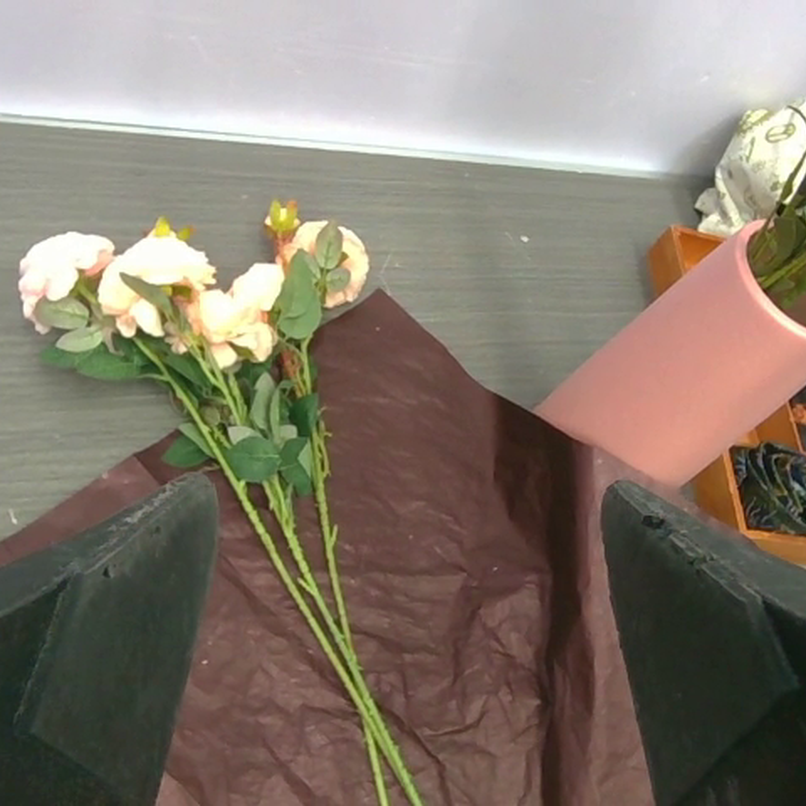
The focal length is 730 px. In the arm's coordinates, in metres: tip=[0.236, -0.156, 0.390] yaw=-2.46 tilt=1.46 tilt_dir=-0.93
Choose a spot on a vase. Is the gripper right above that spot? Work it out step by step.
Vase: pixel (712, 360)
Going straight down, the gripper lands at: (220, 748)
Offset right in the picture ≈ 0.226 m
Offset up in the picture ≈ 0.181 m
Picture right, in the arm's axes = (cos(yaw), sin(yaw)) = (cos(-2.46), sin(-2.46)) = (-0.777, -0.630)
Picture up, in the arm's axes = (-sin(yaw), cos(yaw)) = (0.630, -0.777)
Move = offset right · picture right + offset up · picture up = 0.226 · (-0.777, -0.630) + 0.181 · (0.630, -0.777) = (-0.062, -0.283) m
Target = tip + move = (0.236, -0.156) + (-0.062, -0.283) = (0.174, -0.439) m
Distance to move = √((-0.062)² + (-0.283)²) = 0.290 m
Lined up (within 0.02 m)? 0.290 ≥ 0.02, so no
